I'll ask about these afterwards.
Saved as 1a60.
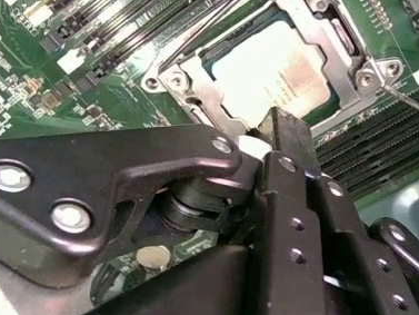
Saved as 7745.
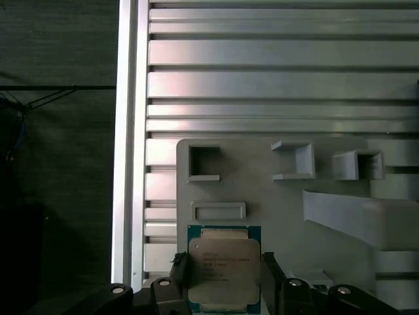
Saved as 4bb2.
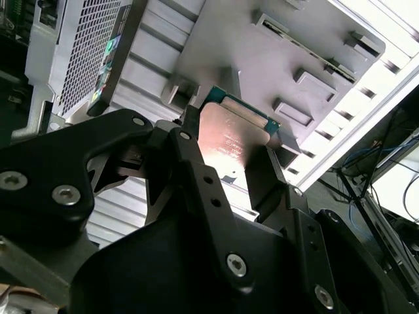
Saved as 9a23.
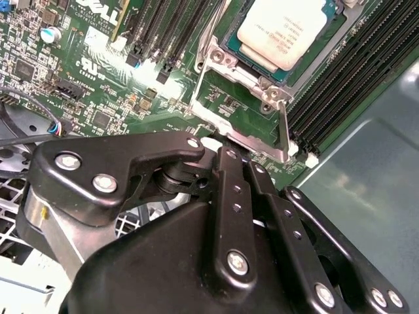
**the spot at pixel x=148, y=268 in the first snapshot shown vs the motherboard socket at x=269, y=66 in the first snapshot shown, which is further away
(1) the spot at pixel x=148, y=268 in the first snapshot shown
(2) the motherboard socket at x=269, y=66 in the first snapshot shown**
(1) the spot at pixel x=148, y=268 in the first snapshot shown

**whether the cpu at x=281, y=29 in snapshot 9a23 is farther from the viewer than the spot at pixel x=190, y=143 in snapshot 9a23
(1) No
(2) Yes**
(2) Yes

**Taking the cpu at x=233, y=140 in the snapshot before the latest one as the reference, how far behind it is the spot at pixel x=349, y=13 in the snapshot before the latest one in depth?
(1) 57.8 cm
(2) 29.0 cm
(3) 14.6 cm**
(3) 14.6 cm

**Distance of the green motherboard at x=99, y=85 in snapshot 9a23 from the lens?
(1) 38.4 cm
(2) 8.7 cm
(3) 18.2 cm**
(3) 18.2 cm

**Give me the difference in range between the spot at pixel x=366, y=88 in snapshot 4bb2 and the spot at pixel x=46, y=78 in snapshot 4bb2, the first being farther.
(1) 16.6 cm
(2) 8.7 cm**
(1) 16.6 cm

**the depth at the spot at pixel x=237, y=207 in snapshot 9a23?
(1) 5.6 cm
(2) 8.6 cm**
(2) 8.6 cm

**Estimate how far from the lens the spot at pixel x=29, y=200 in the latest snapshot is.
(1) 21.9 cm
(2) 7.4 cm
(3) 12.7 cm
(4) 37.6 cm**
(2) 7.4 cm

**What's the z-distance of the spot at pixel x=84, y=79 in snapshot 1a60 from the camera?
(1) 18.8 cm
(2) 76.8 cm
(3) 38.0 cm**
(1) 18.8 cm

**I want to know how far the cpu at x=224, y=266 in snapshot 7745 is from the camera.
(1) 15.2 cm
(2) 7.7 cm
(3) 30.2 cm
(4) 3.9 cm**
(1) 15.2 cm

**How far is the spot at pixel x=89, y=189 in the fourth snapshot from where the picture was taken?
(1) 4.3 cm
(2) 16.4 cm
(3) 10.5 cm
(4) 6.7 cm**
(4) 6.7 cm

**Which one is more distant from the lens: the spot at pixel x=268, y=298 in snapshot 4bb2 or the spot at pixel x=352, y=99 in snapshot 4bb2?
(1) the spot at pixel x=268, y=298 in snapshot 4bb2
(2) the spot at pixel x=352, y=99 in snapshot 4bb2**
(2) the spot at pixel x=352, y=99 in snapshot 4bb2

